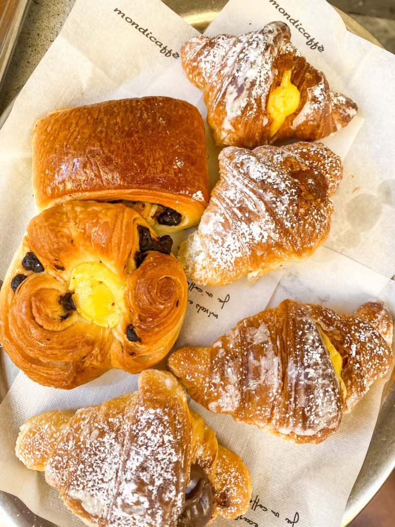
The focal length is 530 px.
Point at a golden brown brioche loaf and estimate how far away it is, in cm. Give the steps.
Location: (125, 158)
Edges: (33, 147), (205, 168)
Apparent size = sqrt((205 - 33)^2 + (168 - 147)^2) = 173 px
Actual size: about 10.0 cm
Depth = focal length * actual size / apparent size = 530 * 10.0 / 173 = 30.6 cm
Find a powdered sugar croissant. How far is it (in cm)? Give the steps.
Location: (263, 88)
Edges: (181, 55), (347, 123)
Apparent size = sqrt((347 - 181)^2 + (123 - 55)^2) = 179 px
Actual size: about 10.9 cm
Depth = focal length * actual size / apparent size = 530 * 10.9 / 179 = 32.3 cm
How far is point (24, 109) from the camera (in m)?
0.332
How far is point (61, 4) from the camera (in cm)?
35.6
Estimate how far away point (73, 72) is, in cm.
33.6
